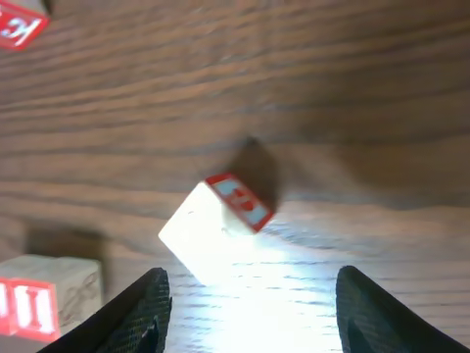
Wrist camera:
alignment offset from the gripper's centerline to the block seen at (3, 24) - 12.3cm left / 7.4cm up
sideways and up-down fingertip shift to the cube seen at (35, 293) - 10.4cm left / 4.4cm down
